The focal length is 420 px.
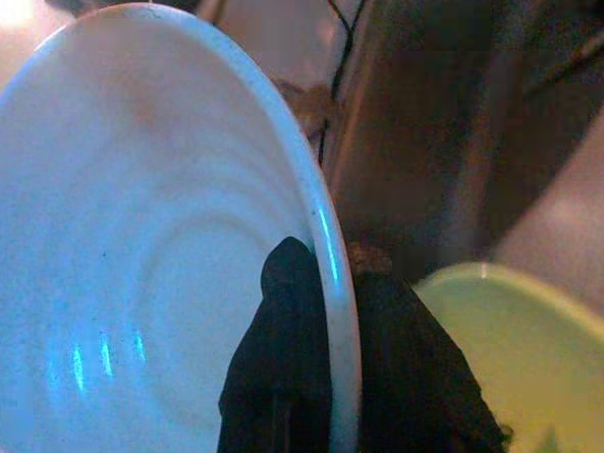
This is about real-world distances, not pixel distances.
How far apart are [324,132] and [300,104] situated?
67 millimetres

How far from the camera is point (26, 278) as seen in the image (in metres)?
0.16

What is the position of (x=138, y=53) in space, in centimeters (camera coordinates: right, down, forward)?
(-4.3, -4.6, 10.8)

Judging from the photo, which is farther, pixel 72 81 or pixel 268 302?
pixel 72 81

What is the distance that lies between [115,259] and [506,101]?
0.48m

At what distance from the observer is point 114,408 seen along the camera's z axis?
0.500ft

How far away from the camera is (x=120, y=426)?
149 millimetres

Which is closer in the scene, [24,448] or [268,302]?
[268,302]

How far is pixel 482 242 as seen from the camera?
442 mm

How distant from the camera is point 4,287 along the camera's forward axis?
15.6 centimetres

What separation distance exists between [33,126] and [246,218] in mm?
83

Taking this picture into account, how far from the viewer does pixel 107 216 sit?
0.15m

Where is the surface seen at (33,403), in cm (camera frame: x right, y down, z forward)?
(-10.3, 6.8, 15.4)

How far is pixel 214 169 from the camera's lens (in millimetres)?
125

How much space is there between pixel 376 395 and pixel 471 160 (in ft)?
1.56

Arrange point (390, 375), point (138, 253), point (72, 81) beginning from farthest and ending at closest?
point (138, 253) → point (72, 81) → point (390, 375)

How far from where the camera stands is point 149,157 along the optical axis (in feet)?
0.45

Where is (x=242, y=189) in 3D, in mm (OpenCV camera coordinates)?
(-17, -10, 120)

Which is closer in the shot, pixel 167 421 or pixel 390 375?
pixel 390 375

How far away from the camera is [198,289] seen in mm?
139

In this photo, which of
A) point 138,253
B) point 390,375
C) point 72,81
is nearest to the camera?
point 390,375

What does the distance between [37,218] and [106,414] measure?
7.9 centimetres
